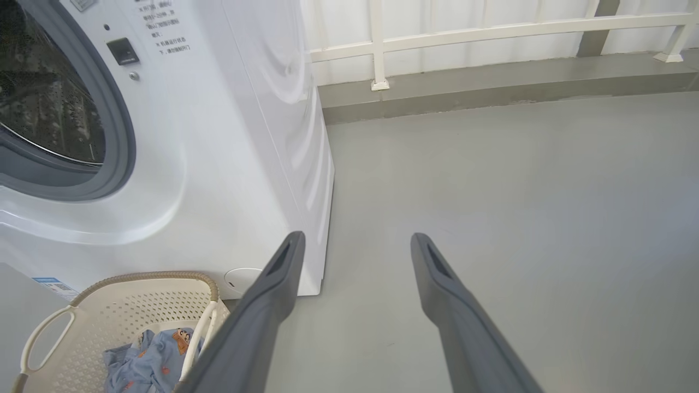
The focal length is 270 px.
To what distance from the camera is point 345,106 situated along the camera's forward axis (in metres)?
0.95

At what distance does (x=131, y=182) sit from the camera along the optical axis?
340 mm

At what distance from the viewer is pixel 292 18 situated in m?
0.43

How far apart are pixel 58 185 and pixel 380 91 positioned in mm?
903

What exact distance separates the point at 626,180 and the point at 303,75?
2.443 ft

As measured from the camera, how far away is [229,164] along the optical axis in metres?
0.29

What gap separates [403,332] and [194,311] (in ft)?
1.26

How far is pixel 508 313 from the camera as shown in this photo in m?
0.42

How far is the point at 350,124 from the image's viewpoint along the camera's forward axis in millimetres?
1001

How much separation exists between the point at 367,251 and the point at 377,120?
0.59 meters

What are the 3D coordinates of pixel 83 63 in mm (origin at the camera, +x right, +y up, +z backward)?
(-256, 127, -237)

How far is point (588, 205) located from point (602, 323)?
0.27m

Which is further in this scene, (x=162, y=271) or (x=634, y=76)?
(x=634, y=76)

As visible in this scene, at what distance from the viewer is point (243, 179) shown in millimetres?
310

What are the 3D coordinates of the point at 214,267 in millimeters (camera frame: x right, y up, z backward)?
(-228, -120, -438)

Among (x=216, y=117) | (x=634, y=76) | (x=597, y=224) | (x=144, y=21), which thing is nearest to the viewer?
(x=144, y=21)

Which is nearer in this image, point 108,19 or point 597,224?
point 108,19

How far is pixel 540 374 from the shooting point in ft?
1.16

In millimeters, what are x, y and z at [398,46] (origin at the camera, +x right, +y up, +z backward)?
(157, 505, -899)

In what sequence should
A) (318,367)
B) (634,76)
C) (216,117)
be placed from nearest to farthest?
1. (216,117)
2. (318,367)
3. (634,76)

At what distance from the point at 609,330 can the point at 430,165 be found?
0.49m

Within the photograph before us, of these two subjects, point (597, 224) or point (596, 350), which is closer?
point (596, 350)

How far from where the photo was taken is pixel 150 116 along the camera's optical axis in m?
0.28
